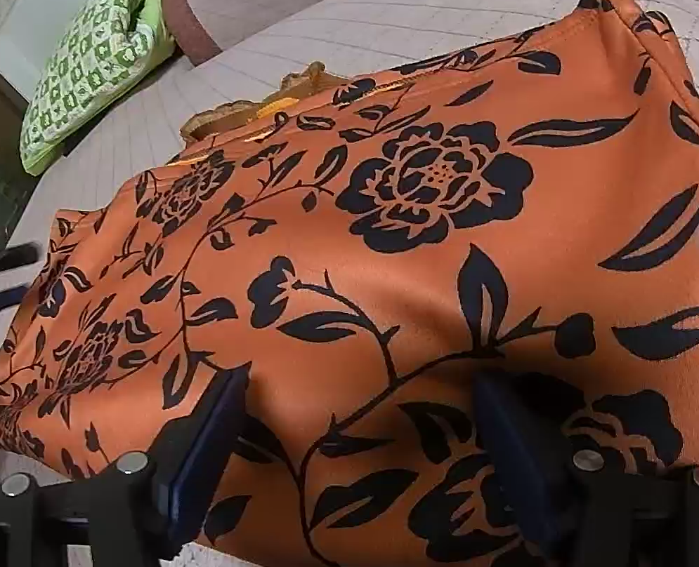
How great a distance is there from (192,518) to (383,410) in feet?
0.194

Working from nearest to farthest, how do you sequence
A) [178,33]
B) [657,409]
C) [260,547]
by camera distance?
[657,409], [260,547], [178,33]

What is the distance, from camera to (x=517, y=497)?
3.08 inches

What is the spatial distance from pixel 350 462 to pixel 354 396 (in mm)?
19

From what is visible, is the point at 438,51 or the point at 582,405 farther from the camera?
the point at 438,51

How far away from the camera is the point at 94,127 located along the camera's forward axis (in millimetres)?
759

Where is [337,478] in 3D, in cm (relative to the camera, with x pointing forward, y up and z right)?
(11.3, -5.5, -0.3)

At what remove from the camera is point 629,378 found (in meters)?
0.089

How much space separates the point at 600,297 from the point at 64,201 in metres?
0.710

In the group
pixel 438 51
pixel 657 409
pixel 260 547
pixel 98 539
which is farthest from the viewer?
pixel 438 51

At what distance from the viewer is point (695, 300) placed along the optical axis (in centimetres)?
8.2

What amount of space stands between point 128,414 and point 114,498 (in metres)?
0.099

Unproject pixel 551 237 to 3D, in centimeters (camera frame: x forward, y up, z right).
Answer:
(11.2, 1.2, 5.7)

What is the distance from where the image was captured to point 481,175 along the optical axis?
0.450 feet

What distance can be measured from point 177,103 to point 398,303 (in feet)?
1.626

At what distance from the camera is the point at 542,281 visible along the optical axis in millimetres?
108

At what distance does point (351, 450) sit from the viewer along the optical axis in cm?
11.5

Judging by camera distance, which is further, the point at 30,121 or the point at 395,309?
the point at 30,121

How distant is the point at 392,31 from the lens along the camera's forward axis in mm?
306

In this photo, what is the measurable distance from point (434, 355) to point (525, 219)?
4.8 cm

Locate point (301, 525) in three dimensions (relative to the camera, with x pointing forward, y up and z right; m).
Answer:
(0.113, -0.072, -0.014)

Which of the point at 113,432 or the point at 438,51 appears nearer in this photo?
the point at 113,432

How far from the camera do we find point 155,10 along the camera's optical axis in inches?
23.90
